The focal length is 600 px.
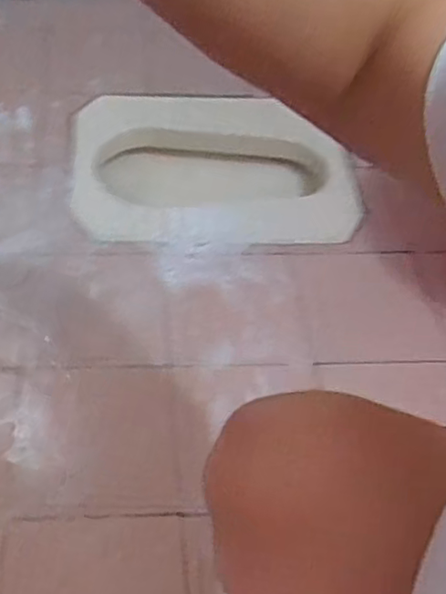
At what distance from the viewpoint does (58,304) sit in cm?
82.4

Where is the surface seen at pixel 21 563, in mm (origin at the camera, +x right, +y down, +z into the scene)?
(-216, 287, 612)

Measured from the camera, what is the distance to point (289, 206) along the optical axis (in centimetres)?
99.7

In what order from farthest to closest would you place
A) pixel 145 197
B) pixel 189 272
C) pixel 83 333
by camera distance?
pixel 145 197 → pixel 189 272 → pixel 83 333

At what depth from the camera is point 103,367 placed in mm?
777

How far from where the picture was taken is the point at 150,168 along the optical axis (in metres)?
1.16

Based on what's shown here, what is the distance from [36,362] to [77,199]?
30.9cm

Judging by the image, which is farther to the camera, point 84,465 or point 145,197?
point 145,197

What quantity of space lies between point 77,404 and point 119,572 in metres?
0.21

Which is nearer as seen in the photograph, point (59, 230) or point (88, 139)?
point (59, 230)

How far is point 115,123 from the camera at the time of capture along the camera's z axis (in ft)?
3.58

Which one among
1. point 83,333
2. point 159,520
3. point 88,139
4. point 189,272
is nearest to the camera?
point 159,520

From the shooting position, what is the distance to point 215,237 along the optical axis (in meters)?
0.94

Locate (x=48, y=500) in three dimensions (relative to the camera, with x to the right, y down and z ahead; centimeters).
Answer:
(-20.0, 23.5, 66.1)

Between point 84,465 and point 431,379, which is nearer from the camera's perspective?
point 84,465

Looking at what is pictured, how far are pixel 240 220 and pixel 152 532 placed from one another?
49.3cm

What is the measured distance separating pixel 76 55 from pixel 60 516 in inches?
32.31

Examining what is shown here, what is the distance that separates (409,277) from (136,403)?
473 mm

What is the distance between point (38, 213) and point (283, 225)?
388 mm

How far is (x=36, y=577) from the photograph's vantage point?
1.996ft

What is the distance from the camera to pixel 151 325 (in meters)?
0.83

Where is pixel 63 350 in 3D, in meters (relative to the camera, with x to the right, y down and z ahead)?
(-0.214, 0.072, 0.781)

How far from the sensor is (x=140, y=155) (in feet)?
3.73
